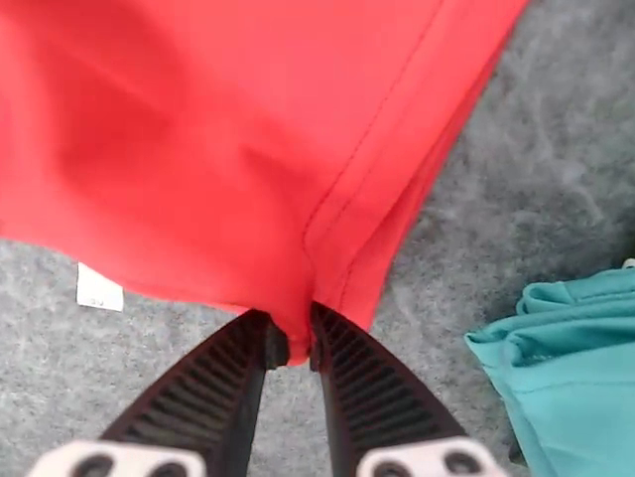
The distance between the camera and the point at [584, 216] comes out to 13.7 centimeters.
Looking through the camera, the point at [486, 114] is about 12.5 centimeters away.
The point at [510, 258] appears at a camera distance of 14.3 centimeters.
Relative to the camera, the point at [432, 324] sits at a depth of 15.4 centimeters.
